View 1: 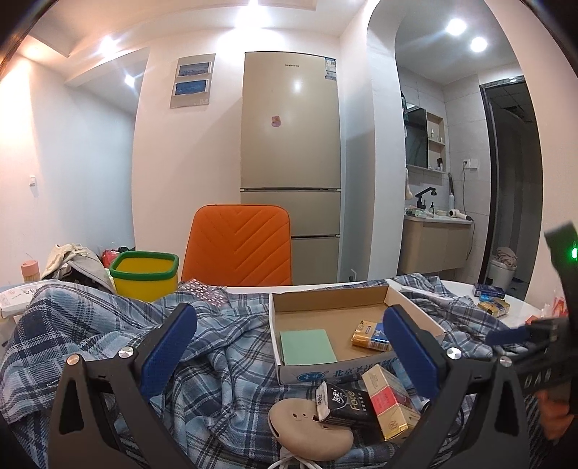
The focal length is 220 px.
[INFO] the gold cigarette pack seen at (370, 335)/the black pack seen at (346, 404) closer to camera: the black pack
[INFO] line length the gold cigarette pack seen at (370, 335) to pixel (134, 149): 190 cm
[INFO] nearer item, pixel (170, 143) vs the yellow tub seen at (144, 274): the yellow tub seen at (144, 274)
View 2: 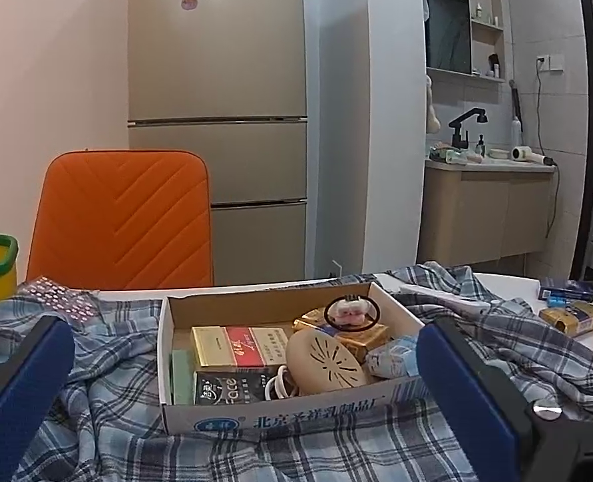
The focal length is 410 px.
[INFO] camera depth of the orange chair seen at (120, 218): 69 cm
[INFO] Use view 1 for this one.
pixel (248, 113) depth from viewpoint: 98 cm
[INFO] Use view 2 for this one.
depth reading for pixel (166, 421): 26 cm
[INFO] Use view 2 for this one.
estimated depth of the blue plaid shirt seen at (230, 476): 24 cm
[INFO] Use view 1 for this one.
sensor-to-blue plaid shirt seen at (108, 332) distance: 12 cm
